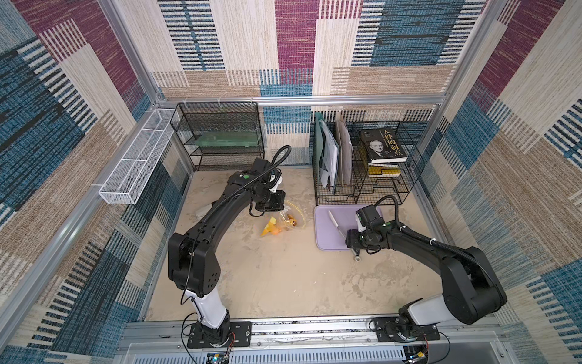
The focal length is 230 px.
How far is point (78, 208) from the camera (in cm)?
59.6
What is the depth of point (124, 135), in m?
0.781
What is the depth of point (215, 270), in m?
0.494
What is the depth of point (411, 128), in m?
1.109
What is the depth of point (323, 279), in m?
0.871
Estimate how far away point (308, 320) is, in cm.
78.5
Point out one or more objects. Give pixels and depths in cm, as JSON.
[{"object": "brown envelope folder", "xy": [344, 129], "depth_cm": 94.2}, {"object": "green folder", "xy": [319, 123], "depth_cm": 100.7}, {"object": "white paper sheets", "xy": [332, 153], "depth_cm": 90.3}, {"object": "black portrait book", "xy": [381, 146], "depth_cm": 99.6}, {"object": "yellow book", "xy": [380, 170], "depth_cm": 92.2}, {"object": "black wire shelf rack", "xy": [214, 133], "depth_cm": 108.4}]
